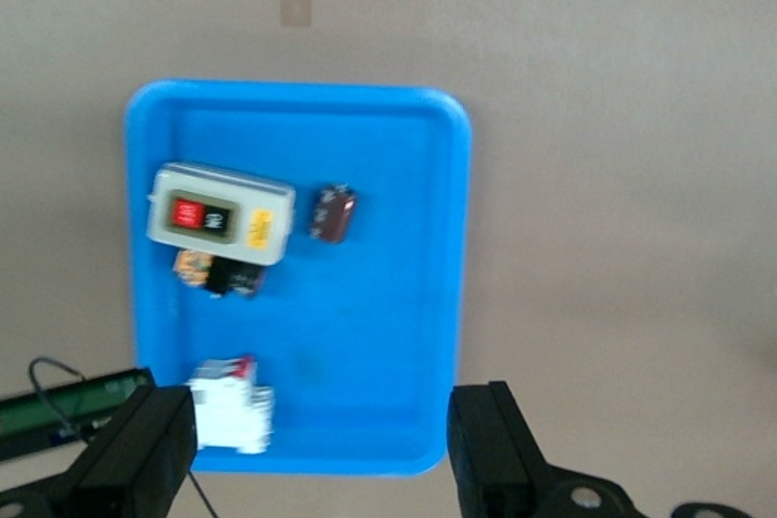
**Question:** Let me know the depth of the blue tray located at (429, 279). [millimetres] Digits only.
**Answer:** 487

**Question:** will need to grip the blue tray located at (429, 279), how wide is it
[millimetres] Digits only.
**Answer:** 264

